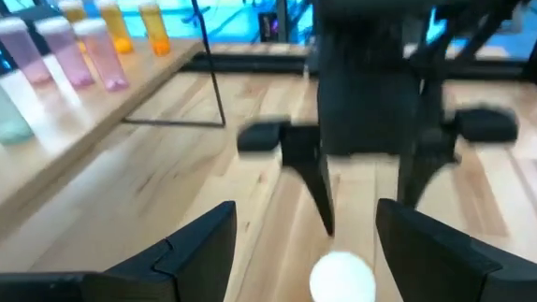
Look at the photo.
With respect to the fingers, the bottle at pixel (9, 27) is located on the left.
The sideways correction needed to align the end effector with the white cap at pixel (342, 278) is 36 millimetres right.
In the eye-in-hand camera, the up/down gap between the gripper's aim and the bottle at pixel (9, 27) is 78 millimetres up.
For pointing at the white cap at pixel (342, 278), the required shift in the wrist image is down.
